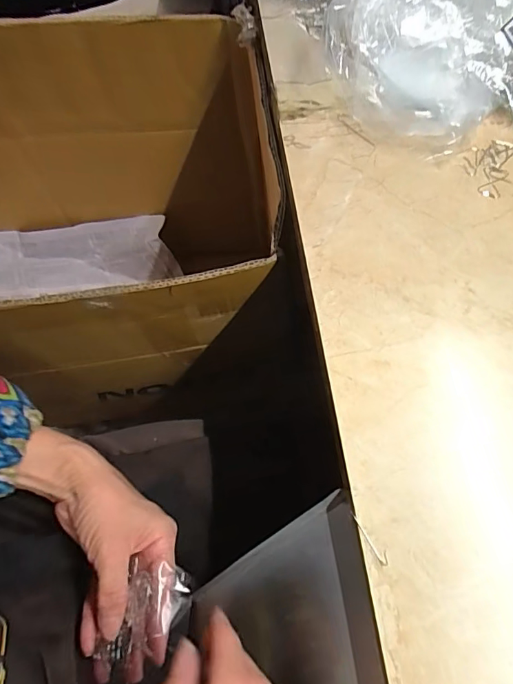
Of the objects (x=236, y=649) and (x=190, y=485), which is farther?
(x=190, y=485)

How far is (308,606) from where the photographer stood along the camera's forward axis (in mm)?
284

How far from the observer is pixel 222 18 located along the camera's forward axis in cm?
50.2

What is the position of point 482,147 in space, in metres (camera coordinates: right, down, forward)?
(0.204, -0.176, 0.373)

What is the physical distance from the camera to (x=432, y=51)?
15.87 inches

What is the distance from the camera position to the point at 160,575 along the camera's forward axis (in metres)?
0.349

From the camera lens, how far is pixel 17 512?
42.5 cm

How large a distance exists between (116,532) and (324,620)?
0.162m

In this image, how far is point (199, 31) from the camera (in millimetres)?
515

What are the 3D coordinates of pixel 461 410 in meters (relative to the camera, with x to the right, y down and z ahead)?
(0.135, 0.044, 0.282)

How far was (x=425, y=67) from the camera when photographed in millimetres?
407

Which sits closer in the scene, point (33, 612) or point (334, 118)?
point (33, 612)

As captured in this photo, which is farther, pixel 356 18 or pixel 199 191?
pixel 199 191

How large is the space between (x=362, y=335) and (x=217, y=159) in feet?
1.628

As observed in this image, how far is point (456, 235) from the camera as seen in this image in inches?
13.30

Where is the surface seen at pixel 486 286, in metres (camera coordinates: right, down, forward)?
(0.175, -0.043, 0.318)

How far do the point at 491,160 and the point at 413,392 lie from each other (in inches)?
9.18

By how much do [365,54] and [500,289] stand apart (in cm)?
26.3

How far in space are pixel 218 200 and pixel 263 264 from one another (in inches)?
16.22

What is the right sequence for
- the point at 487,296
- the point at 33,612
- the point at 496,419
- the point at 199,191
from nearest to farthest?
the point at 496,419
the point at 487,296
the point at 33,612
the point at 199,191

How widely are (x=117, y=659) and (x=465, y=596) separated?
24.5 cm

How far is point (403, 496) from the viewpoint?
0.870ft

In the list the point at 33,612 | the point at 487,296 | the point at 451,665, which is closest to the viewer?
the point at 451,665
